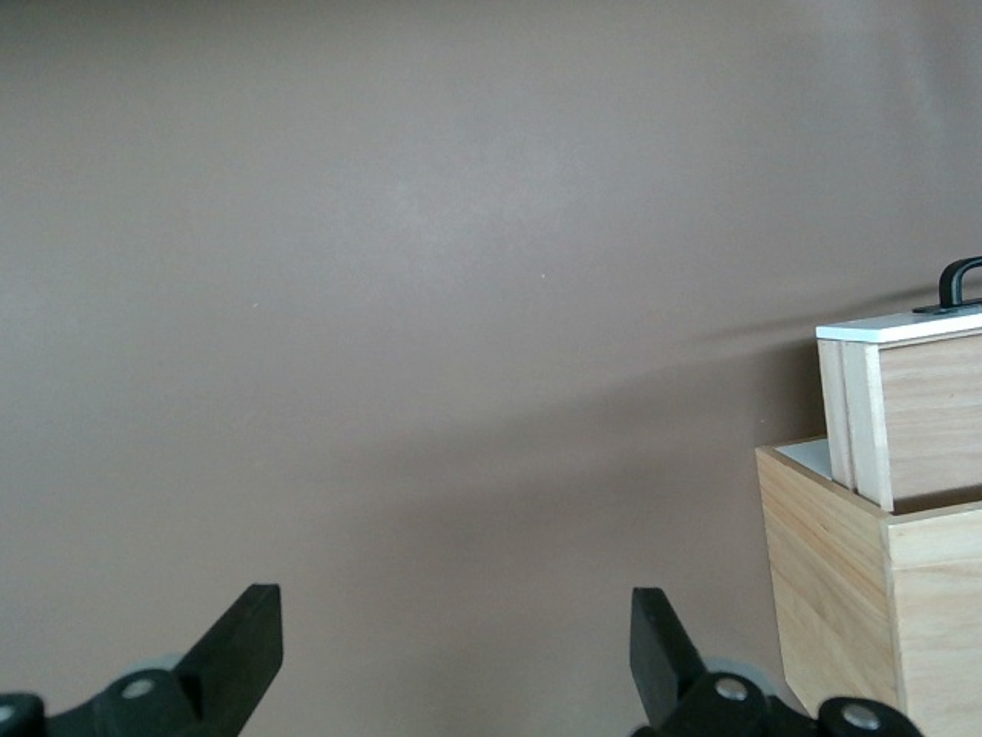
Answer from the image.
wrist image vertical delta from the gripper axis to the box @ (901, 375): up by 3.9 centimeters
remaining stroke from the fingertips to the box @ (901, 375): 26.2 centimeters
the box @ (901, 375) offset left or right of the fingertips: right by 30.0 centimeters
